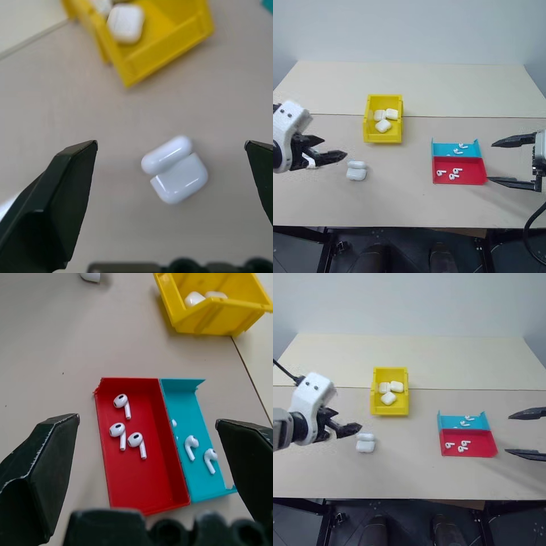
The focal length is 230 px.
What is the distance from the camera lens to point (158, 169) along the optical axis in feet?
0.611

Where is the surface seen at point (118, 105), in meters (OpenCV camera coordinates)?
(-0.019, -0.033, 0.236)

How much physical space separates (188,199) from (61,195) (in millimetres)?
151

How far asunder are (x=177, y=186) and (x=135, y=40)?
0.540 feet

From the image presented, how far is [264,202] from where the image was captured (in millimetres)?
84

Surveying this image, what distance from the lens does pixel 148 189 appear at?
7.87 inches

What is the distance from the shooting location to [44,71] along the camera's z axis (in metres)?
0.262

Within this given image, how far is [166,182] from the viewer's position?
0.612 feet

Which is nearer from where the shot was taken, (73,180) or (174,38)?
(73,180)

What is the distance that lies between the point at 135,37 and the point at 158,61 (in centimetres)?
5.1

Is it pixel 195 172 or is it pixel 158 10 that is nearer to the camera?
pixel 195 172

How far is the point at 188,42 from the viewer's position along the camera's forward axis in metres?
0.222

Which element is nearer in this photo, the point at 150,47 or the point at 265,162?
the point at 265,162

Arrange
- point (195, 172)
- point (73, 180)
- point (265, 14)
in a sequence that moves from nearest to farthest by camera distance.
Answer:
point (73, 180), point (195, 172), point (265, 14)

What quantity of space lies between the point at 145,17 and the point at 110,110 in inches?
4.96

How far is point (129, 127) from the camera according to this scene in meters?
0.225

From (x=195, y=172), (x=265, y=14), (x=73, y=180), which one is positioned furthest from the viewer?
(x=265, y=14)

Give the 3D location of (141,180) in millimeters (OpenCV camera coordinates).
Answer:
(5, 40, 203)

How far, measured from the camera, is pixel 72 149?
0.285 feet

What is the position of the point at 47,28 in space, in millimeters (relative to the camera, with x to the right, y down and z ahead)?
(-111, -134, 281)

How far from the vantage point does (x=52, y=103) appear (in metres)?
0.246

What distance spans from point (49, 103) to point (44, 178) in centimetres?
19.7

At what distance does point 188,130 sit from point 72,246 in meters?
0.168
